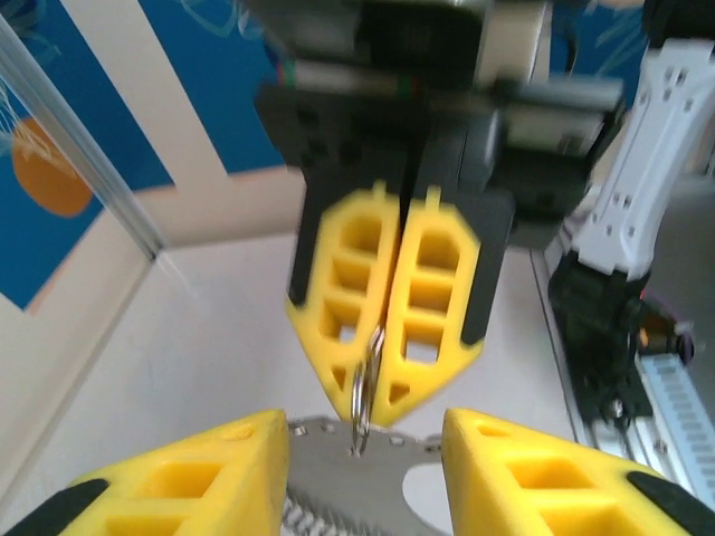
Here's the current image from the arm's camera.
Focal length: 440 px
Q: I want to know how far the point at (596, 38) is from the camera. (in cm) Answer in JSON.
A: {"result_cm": 57.2}
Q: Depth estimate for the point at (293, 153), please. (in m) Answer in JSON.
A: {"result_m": 0.139}
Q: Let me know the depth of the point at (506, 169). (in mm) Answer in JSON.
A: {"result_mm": 133}
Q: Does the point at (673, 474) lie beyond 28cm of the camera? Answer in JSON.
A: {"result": true}
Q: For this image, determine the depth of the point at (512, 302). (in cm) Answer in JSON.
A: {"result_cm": 60.4}
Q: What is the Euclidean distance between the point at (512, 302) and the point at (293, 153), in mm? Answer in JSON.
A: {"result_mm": 527}
